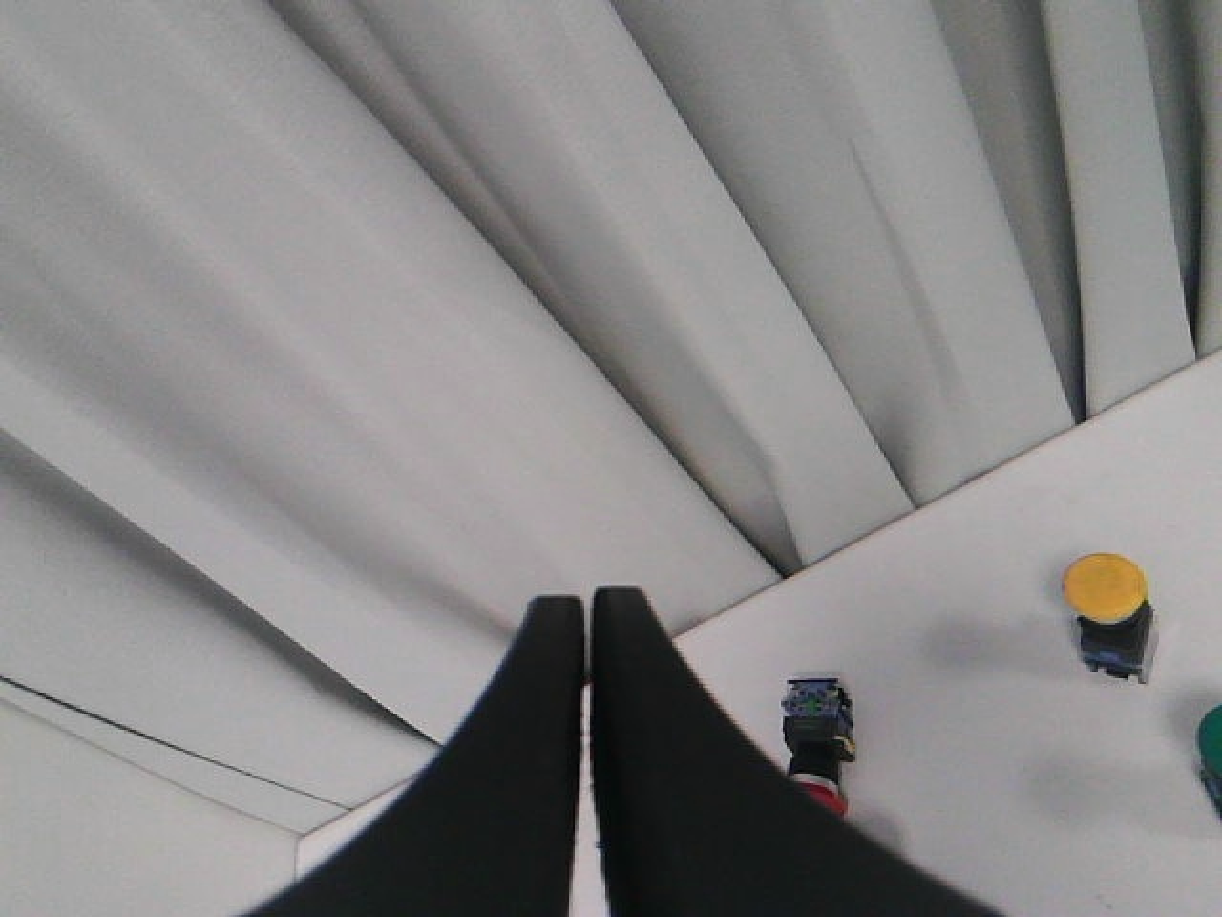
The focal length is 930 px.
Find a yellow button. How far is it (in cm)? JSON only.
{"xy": [1104, 583], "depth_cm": 48.2}
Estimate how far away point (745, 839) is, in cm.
6.6
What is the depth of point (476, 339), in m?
0.455
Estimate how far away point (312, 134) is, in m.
0.376
